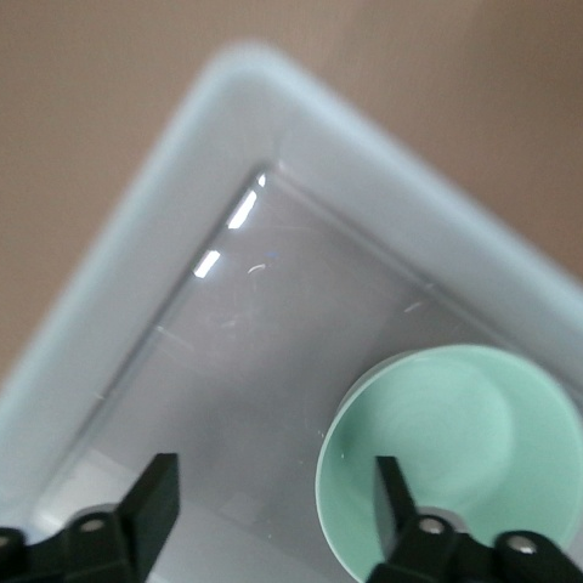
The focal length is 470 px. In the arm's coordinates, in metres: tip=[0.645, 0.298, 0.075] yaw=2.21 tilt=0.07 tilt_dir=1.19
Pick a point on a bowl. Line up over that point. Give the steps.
Bowl: pixel (467, 450)
Spot straight below the gripper: (280, 395)
Gap right in the image ≈ 0.099 m
Gap up in the image ≈ -0.033 m
Image right, in the arm's axes = (cos(yaw), sin(yaw)) = (cos(2.21), sin(2.21)) = (-0.597, 0.803)
Image up, in the arm's axes = (-sin(yaw), cos(yaw)) = (-0.803, -0.597)
Move = gap right × image right + gap up × image up = 0.099 × (-0.597, 0.803) + (-0.033) × (-0.803, -0.597) = (-0.033, 0.099) m
New position = tip + move = (0.645, 0.298) + (-0.033, 0.099) = (0.612, 0.397) m
Length of the move = √((-0.033)² + 0.099²) = 0.104 m
Lined up to begin with (within 0.02 m)? 0.104 ≥ 0.02, so no
